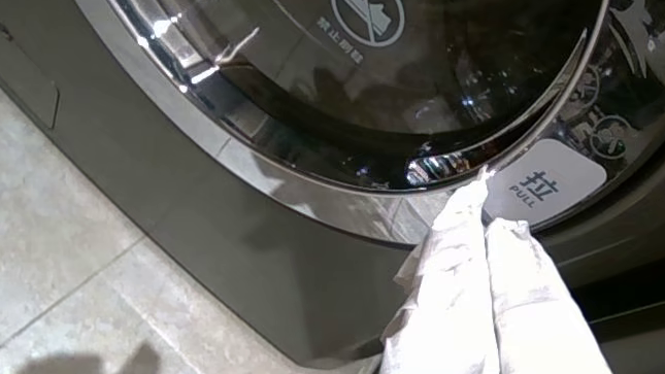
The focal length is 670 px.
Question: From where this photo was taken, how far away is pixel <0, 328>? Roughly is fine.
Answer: 811 millimeters

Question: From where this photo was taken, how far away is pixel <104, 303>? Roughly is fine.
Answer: 864 millimeters

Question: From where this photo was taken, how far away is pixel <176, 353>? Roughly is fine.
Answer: 874 millimeters

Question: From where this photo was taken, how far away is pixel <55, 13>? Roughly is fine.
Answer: 643 millimeters

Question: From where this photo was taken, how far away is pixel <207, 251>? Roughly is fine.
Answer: 827 millimeters

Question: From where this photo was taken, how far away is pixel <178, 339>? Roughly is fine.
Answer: 882 millimeters

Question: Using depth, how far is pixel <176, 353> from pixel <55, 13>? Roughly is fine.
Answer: 426 millimeters

